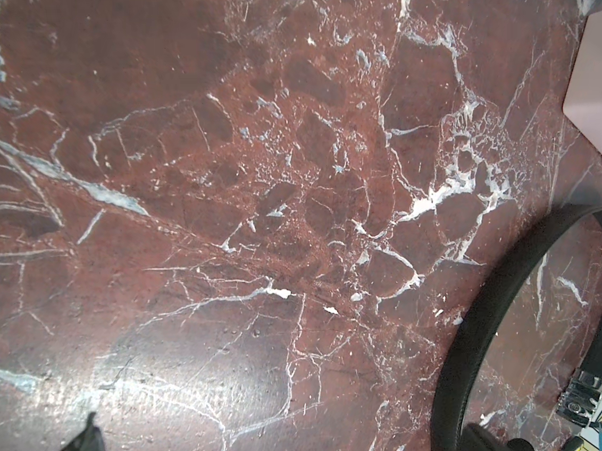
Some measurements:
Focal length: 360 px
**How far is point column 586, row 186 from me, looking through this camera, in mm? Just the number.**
521

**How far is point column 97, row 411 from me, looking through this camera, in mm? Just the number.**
202

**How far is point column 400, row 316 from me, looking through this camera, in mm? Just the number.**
341

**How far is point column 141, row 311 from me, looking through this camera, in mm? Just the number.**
209

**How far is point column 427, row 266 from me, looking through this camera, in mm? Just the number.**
354

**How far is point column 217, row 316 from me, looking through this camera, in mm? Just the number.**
237

